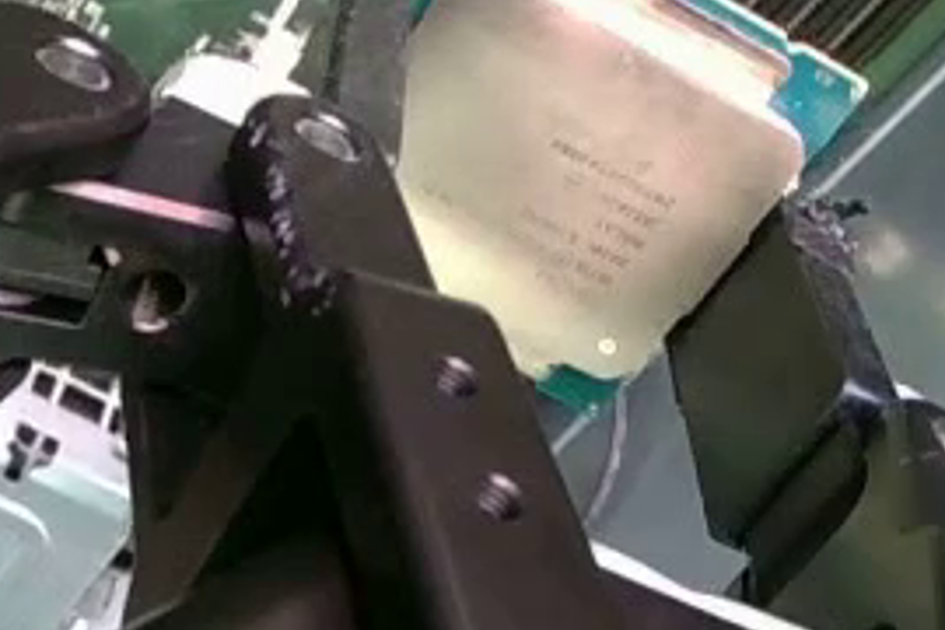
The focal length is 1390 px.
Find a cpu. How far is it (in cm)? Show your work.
Pixel: (593, 187)
Edge pixels: (407, 47), (736, 253)
Size in pixels = sqrt((736 - 407)^2 + (253 - 47)^2) = 388 px
True size: about 4.2 cm
Depth = focal length * true size / size in pixels = 1390 * 4.2 / 388 = 15.0 cm
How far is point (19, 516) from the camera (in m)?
0.26
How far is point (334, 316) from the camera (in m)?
0.09
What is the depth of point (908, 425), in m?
0.12
